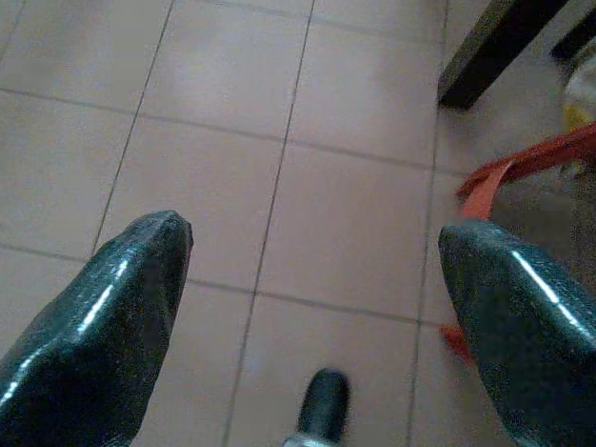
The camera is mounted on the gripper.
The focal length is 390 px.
### Give the depth of point (249, 187) relative to the camera. [centimeters] Digits only.
72.4

### Give the depth of point (122, 94) relative to the camera. [centimeters] Digits only.
77.1

### Give the depth of point (520, 416) relative to the camera. [centimeters] Digits only.
7.1

### Give the depth of point (388, 60) relative to the camera. [centimeters] Digits only.
82.5

### Give the depth of point (311, 196) relative to the camera. [centimeters] Digits only.
72.3

### Give the depth of point (7, 44) relative to the camera. [centimeters] Digits only.
79.4

